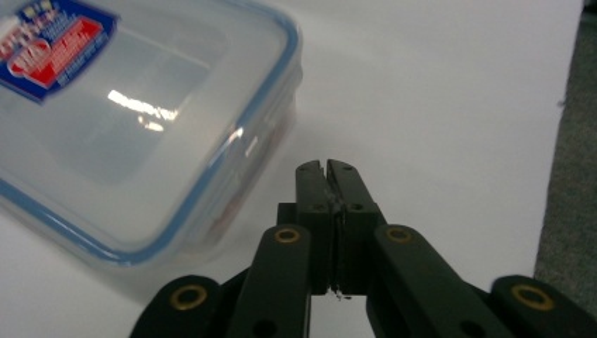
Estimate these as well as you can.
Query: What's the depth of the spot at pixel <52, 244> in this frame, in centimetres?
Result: 17.9cm from the camera.
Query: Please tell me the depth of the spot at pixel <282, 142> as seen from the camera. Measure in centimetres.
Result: Around 19.7cm.
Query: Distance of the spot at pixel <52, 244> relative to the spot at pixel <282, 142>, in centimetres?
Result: That's roughly 14.9cm.
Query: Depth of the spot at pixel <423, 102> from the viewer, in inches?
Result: It's roughly 8.1in from the lens.
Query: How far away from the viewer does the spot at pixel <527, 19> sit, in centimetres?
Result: Roughly 22.7cm from the viewpoint.
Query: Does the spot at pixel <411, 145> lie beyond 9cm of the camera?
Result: yes
